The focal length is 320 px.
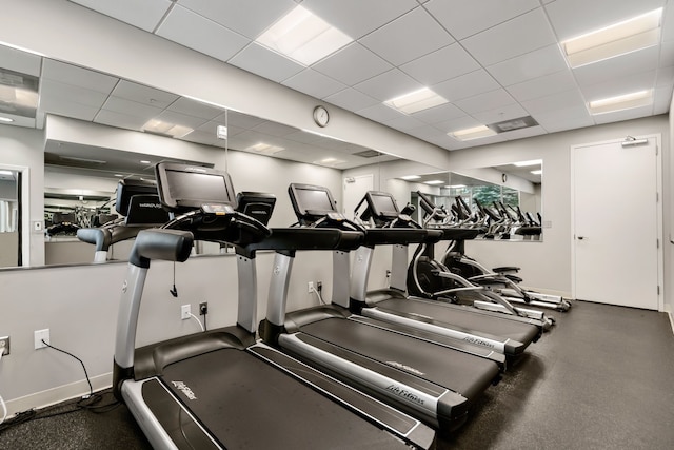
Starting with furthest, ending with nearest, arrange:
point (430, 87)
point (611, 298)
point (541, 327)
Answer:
1. point (611, 298)
2. point (430, 87)
3. point (541, 327)

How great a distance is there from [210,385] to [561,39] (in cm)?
382

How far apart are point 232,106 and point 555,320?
4499 millimetres

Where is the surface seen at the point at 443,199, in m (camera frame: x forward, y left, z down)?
(6.48, -2.16, -0.51)

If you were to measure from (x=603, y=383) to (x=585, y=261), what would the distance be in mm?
3368

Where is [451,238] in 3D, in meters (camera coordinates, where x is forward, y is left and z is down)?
(4.30, -1.53, 0.18)

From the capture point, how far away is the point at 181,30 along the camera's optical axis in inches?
105

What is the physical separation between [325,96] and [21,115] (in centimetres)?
290

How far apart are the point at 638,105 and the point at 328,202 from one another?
4.50 meters

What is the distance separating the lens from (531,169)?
576 cm

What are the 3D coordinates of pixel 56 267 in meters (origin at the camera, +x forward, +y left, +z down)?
(2.12, 1.85, 0.28)

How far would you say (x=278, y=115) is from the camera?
3.71 metres

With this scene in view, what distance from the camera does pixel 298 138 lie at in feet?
13.1

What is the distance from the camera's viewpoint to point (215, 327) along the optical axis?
9.39 ft

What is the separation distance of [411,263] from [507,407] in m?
2.35

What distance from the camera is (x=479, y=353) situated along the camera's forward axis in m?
2.30

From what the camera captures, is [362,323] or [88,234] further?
[362,323]

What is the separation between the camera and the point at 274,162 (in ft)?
12.1

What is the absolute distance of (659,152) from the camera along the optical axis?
4.53 metres

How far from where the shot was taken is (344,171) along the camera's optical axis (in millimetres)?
4562

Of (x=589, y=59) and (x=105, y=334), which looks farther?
(x=589, y=59)

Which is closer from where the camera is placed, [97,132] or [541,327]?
[97,132]

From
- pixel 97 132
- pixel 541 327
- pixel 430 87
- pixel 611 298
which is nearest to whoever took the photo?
pixel 97 132
